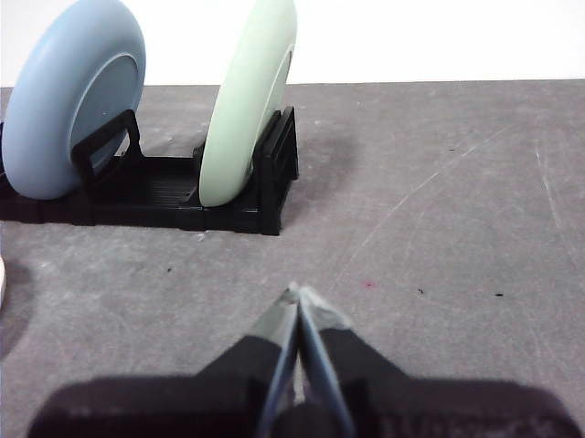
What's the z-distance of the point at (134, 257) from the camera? 348 millimetres from the camera.
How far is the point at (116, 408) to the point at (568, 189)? ~448 millimetres
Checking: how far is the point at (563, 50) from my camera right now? 662 millimetres, roughly.
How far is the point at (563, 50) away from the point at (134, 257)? About 711 millimetres apart.
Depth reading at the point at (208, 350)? Approximately 264 millimetres.
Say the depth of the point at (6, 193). Its depth is about 422 millimetres.
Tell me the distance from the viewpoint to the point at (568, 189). Around 398 millimetres.
